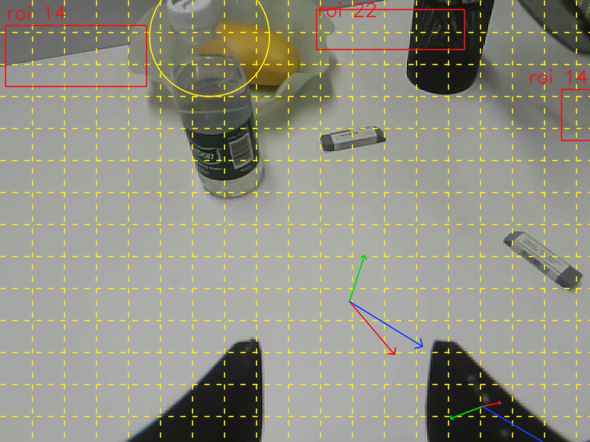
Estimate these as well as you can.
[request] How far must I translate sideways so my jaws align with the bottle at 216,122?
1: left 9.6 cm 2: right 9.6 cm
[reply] 1: left 9.6 cm
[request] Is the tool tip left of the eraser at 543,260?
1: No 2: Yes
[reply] 2: Yes
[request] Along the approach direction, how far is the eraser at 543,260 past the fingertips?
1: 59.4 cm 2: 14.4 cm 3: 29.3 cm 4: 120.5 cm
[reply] 3: 29.3 cm
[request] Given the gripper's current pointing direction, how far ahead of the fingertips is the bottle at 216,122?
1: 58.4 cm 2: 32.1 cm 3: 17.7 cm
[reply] 2: 32.1 cm
